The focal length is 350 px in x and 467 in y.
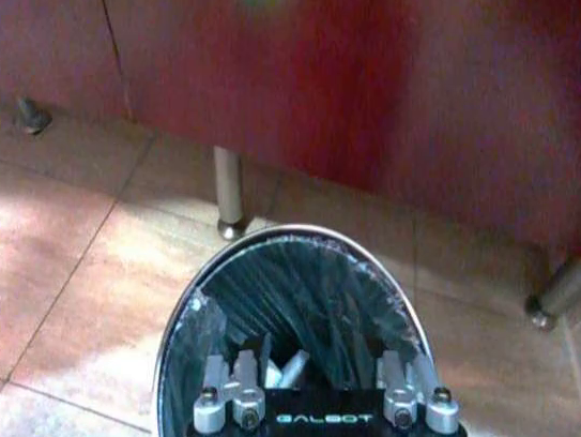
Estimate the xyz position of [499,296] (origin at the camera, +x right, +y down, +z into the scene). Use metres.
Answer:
(0.403, 0.112, 0.664)

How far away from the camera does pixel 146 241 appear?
0.66m

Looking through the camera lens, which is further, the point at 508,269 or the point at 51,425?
the point at 508,269

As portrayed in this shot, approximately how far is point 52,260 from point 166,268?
0.20 meters

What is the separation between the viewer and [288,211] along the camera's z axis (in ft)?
2.40

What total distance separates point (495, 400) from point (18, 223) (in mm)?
885

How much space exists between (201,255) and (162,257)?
2.81 inches

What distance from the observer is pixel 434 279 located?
2.208 ft

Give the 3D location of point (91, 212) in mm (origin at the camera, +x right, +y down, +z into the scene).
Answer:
(-389, -8, 686)

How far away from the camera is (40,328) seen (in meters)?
0.56

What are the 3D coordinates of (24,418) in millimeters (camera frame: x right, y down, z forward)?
(-382, 214, 495)

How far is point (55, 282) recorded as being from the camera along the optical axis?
1.988 ft

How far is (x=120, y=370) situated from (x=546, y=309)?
73.2 cm

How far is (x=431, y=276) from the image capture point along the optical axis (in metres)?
0.68

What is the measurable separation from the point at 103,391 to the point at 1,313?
211 mm

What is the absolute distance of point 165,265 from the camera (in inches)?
25.29

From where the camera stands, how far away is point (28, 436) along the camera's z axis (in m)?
0.48

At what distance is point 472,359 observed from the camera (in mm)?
596

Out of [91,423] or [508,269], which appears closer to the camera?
[91,423]

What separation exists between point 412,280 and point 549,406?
265 millimetres
